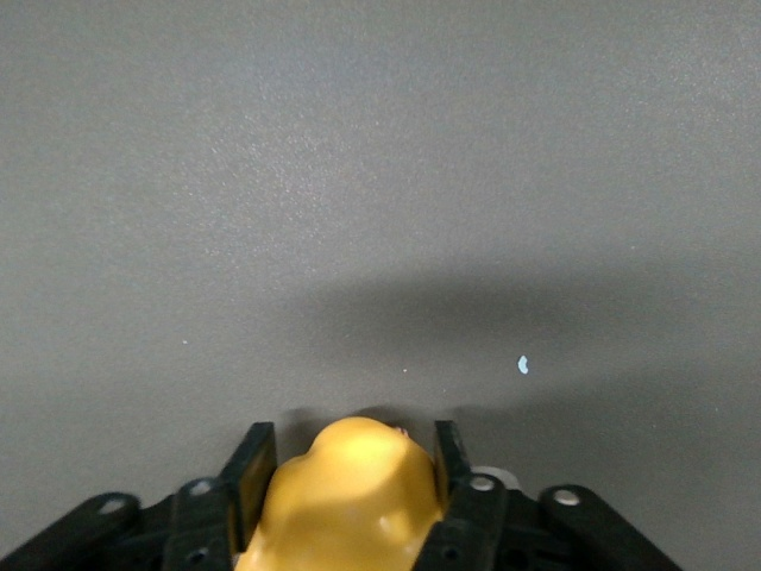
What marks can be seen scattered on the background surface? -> A few small pale specks
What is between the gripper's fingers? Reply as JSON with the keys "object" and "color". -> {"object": "smooth, shiny, rounded item", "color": "yellow"}
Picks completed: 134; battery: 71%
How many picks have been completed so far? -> 134 picks
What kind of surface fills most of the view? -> A plain grey surface
